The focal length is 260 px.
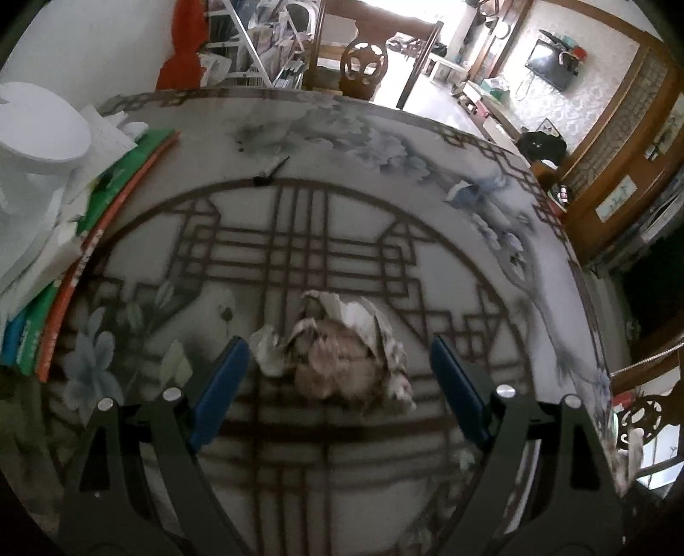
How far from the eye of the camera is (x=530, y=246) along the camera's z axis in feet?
0.937

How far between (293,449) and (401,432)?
72 millimetres

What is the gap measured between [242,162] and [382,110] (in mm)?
264

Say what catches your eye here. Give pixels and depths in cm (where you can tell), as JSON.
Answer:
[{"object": "round patterned glass tabletop", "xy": [342, 491]}, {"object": "brownish crumpled paper wad", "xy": [342, 364], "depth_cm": 11.2}]

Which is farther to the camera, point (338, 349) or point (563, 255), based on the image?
point (563, 255)

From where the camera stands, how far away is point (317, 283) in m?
0.193

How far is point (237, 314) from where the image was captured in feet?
0.550

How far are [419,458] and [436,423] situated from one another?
29 millimetres

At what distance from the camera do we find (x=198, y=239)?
188 mm

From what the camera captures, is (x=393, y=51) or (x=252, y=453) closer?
(x=252, y=453)

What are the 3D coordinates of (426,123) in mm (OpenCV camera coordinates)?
(148, -250, 390)

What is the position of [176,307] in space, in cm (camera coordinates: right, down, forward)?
(-11.5, 2.8, 15.8)

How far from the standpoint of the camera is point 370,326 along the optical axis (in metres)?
0.130

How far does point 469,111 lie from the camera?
8.690 ft

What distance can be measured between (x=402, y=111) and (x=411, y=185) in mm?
214

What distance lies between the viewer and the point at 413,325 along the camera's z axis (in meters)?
0.192

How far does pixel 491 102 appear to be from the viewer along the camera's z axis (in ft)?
7.389

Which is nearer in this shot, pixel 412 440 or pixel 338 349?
pixel 338 349
